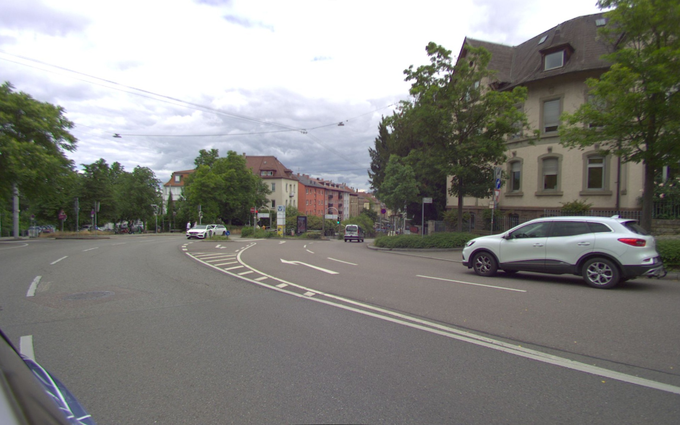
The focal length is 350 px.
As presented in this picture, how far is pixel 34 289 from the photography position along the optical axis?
7.75m

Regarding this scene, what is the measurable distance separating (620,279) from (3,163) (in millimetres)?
34577

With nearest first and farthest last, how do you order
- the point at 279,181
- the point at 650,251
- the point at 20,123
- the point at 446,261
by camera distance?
the point at 650,251
the point at 446,261
the point at 20,123
the point at 279,181

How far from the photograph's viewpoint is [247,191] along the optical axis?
57.4 meters

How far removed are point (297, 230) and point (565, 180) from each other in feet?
101

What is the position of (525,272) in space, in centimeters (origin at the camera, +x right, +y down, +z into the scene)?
(503, 158, 930)

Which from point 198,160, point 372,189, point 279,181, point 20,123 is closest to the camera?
point 20,123

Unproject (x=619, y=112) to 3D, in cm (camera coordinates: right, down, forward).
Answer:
(966, -325, 1198)

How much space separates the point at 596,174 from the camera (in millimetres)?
25285

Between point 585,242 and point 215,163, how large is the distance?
66553mm

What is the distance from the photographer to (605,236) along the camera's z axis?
302 inches

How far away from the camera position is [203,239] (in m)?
35.4

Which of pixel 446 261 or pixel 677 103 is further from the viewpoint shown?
pixel 446 261

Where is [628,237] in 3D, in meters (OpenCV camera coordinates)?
(6.20, 0.53, 7.47)

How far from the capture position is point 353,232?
119 feet

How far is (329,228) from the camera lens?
45982mm

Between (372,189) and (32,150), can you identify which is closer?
(32,150)

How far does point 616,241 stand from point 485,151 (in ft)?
35.5

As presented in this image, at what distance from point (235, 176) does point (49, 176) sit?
28.8 meters

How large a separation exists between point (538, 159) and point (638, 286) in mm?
17359

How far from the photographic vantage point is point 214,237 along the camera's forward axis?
104ft

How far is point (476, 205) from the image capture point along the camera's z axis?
27.3 meters

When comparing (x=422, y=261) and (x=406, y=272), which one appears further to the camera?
(x=422, y=261)
